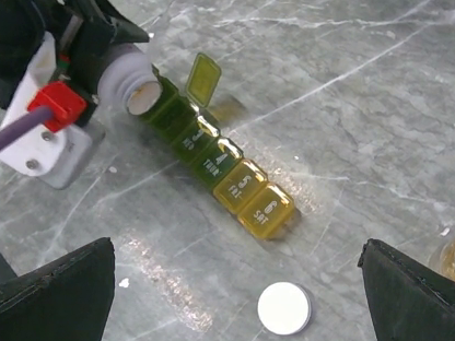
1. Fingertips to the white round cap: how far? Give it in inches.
7.4 inches
